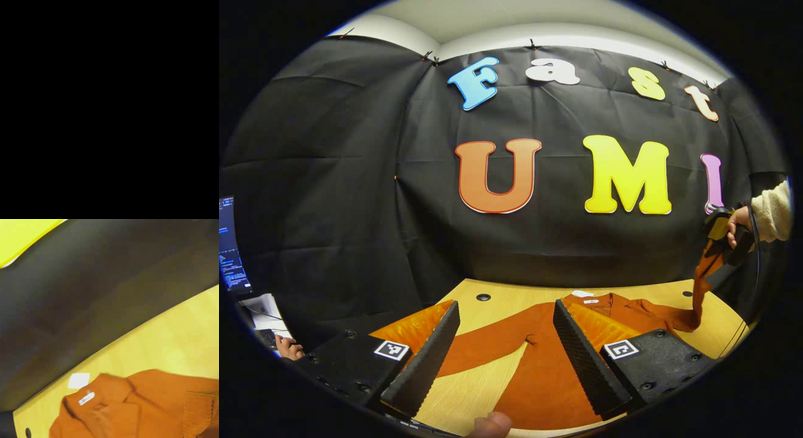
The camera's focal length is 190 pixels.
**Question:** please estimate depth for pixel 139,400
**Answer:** About 0.351 m.

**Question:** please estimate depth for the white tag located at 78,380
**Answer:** About 0.526 m.

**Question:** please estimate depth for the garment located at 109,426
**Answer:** About 0.364 m.

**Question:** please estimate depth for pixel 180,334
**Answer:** About 0.401 m.

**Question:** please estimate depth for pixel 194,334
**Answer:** About 0.379 m.

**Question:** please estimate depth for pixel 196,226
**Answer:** About 0.261 m.

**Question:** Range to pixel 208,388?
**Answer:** About 0.287 m.

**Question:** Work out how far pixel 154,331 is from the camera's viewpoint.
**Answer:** About 0.453 m.

